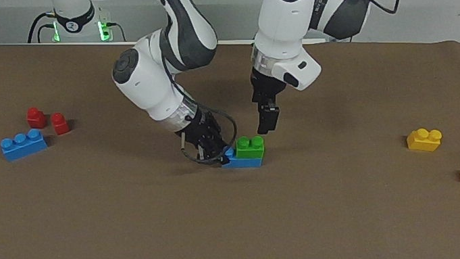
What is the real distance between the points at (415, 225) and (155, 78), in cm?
65.5
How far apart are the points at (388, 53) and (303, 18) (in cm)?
67.4
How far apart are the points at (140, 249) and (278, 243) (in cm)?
29.7
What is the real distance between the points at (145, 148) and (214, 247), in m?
0.298
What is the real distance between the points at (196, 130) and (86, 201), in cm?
31.1
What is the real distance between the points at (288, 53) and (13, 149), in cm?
67.1
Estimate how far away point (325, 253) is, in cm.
88.6
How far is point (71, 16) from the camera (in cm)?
125.9
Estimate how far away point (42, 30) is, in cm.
142.9
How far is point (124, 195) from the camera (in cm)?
95.6
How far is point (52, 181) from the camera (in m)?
0.970
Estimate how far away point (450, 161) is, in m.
1.019
